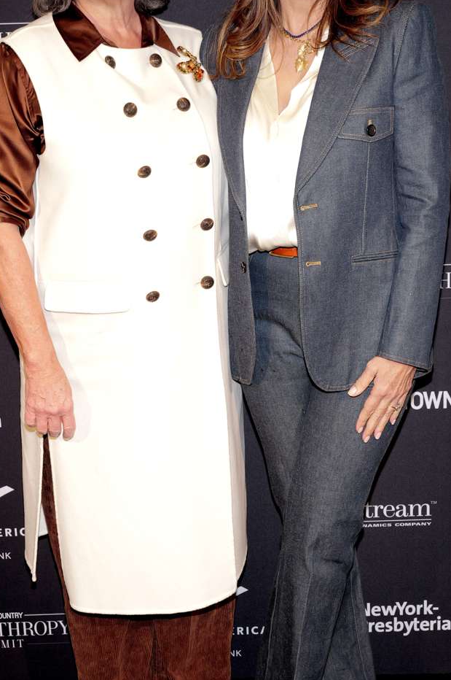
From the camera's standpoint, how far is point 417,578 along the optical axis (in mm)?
2757

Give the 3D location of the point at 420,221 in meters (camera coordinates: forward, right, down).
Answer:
(1.90, 0.41, -0.25)

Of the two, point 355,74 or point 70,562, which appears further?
point 70,562

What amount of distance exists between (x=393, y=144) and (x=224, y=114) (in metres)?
0.39

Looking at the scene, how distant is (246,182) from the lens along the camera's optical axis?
198 cm

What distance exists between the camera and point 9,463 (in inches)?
106

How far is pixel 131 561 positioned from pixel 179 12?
4.69ft

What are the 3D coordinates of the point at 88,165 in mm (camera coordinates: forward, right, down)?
(1936, -293, -373)

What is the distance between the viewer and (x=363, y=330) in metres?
1.97

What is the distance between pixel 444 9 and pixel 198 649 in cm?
179

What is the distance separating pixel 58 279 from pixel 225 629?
102cm

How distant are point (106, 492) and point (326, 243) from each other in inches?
30.6

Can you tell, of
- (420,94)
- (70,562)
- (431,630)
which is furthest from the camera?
(431,630)

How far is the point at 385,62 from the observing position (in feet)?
6.12

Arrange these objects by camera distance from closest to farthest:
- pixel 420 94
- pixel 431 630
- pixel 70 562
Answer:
pixel 420 94, pixel 70 562, pixel 431 630

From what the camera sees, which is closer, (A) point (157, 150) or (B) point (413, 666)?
(A) point (157, 150)

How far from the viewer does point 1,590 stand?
280 centimetres

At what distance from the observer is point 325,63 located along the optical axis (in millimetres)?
1894

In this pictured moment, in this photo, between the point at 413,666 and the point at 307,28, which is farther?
the point at 413,666

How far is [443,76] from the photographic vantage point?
212cm

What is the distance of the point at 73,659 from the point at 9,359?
96 cm

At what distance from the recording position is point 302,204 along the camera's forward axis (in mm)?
1889

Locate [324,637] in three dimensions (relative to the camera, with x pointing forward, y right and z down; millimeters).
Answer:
(2099, 229, 684)
